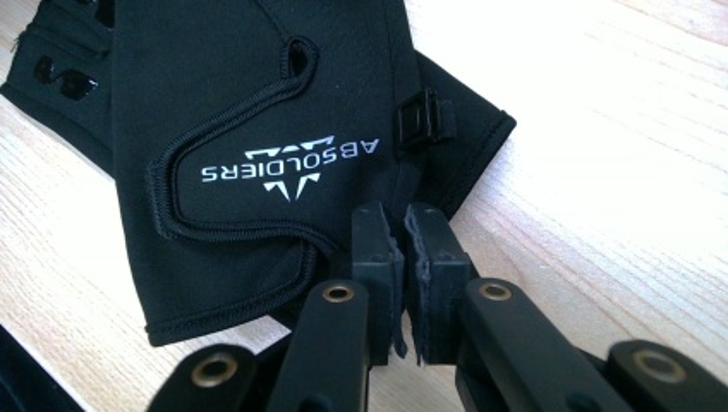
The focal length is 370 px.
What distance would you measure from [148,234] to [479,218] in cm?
9.3

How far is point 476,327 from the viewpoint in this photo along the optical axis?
0.066m

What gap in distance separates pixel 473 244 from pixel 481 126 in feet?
0.127

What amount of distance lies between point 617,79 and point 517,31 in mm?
36

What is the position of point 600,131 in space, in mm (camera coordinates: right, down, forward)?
(76, -24, 119)

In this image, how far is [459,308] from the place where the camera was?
0.244 feet

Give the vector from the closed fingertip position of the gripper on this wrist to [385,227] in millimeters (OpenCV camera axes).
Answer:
(-4, -3, -24)

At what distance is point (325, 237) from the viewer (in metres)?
0.091

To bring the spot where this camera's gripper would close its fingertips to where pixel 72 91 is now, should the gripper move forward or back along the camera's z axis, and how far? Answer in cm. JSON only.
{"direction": "forward", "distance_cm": 2.2}

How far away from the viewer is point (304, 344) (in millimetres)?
59

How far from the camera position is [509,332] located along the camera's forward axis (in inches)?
2.38

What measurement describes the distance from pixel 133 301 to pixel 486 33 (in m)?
0.156

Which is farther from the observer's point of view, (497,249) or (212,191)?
(497,249)

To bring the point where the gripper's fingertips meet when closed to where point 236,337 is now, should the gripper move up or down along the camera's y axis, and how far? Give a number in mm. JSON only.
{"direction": "down", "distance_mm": 27}

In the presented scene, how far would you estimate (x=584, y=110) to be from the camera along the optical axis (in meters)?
0.121

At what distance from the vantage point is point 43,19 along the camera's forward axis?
145mm

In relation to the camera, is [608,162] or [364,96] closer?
[364,96]

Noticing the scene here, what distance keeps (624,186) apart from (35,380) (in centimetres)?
21.3

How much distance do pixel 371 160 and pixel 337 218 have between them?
1.7 cm

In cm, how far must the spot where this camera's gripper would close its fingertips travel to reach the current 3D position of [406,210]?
1.8

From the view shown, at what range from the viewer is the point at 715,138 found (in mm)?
114

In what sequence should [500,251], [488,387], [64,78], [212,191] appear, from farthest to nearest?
1. [64,78]
2. [500,251]
3. [212,191]
4. [488,387]

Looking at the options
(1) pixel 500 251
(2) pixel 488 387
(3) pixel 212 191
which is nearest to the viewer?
(2) pixel 488 387

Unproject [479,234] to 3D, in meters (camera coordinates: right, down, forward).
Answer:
(0.037, 0.009, 0.118)

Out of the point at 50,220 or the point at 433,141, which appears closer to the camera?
the point at 433,141

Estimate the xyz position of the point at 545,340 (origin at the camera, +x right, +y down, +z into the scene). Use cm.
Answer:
(2.9, 2.1, 5.8)

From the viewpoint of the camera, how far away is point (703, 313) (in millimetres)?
105
